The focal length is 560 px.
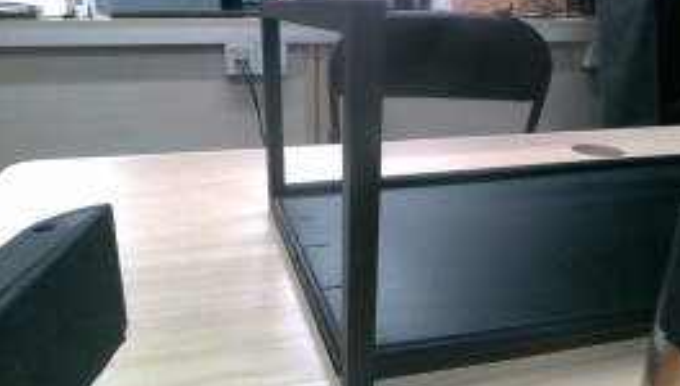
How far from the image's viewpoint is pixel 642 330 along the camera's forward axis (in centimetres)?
27.4

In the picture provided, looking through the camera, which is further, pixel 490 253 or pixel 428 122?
pixel 428 122

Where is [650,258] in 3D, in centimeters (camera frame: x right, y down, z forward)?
(18.0, 3.8, 32.5)

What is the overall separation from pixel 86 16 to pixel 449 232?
4.563 ft

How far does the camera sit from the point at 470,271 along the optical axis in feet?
1.018

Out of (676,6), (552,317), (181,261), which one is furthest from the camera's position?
(676,6)

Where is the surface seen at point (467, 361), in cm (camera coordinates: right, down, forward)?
(5.6, 7.5, 25.0)

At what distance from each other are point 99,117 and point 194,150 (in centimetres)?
26.1

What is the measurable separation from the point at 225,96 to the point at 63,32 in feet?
1.401

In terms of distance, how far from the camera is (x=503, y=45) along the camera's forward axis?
107.8cm

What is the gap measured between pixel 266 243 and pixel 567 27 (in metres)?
1.641

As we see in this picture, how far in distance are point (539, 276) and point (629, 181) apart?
21.5 cm

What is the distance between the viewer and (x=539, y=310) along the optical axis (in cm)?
27.1

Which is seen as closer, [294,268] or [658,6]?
[294,268]

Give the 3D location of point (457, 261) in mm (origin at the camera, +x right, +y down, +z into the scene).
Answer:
(67, 39, 322)

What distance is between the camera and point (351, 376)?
0.731 feet

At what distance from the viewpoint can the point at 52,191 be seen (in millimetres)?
472

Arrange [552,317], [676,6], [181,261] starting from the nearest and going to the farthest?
[552,317] → [181,261] → [676,6]

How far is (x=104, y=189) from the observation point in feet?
1.562

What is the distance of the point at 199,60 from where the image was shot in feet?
4.888

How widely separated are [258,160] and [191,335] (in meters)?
0.311

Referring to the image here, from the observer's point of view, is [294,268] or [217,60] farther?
[217,60]

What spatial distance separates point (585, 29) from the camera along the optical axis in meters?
1.724
